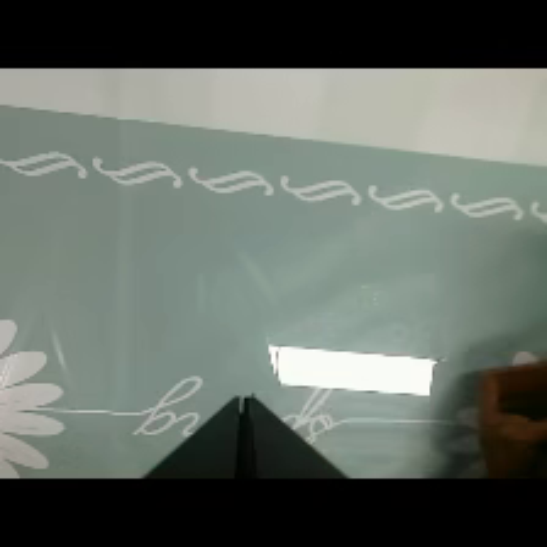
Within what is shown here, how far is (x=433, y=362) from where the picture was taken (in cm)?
27.3

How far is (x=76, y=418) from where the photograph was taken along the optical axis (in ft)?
0.892

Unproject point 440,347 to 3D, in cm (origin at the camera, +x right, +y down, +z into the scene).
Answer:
(9.7, 2.1, 26.9)

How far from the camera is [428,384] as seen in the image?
279mm

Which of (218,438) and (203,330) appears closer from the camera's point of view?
(218,438)

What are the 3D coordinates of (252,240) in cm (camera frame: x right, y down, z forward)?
(0.6, -2.7, 23.4)

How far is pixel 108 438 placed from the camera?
280mm

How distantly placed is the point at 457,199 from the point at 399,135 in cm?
3.9

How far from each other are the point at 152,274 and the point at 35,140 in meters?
0.069

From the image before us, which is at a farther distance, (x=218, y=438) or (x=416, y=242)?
(x=416, y=242)

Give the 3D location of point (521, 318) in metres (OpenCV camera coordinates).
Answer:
(0.133, 0.006, 0.264)

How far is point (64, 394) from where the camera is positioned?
10.40 inches

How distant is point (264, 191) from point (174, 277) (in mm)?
53

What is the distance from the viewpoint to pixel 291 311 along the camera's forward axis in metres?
0.252

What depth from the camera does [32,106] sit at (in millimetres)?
201

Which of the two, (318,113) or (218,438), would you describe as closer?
(218,438)

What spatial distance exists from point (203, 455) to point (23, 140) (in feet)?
0.450

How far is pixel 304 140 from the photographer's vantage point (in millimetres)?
215

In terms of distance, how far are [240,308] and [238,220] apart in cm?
4.1

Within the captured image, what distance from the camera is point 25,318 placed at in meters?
0.242
